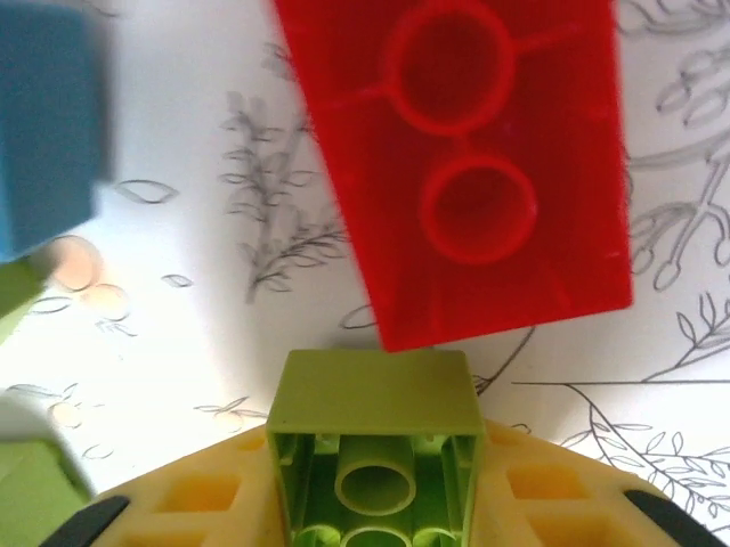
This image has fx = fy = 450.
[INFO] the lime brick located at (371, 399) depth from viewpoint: 7 centimeters
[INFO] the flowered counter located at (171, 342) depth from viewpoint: 9 centimeters
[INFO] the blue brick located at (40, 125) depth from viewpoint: 6 centimeters
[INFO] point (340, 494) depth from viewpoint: 8 centimeters
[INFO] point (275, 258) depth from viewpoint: 8 centimeters
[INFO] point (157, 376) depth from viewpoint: 10 centimeters
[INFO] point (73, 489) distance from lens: 11 centimeters
